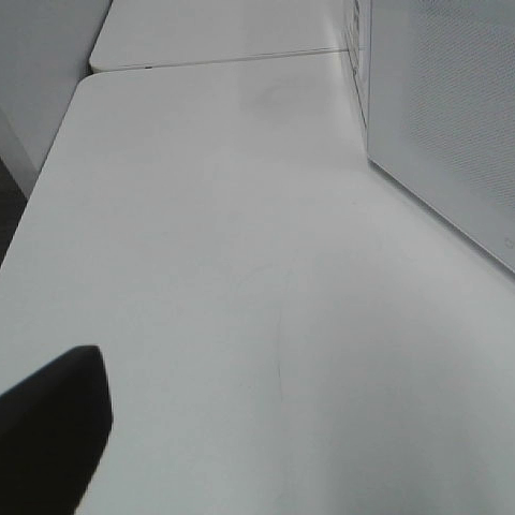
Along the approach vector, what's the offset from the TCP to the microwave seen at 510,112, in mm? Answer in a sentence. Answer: Measured along the approach axis, the fingertips are short of the microwave seen at 510,112 by 260 millimetres.
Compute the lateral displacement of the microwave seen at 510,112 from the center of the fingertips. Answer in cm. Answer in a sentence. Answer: The TCP must translate sideways to align with the microwave seen at 510,112, by 13.6 centimetres to the right.
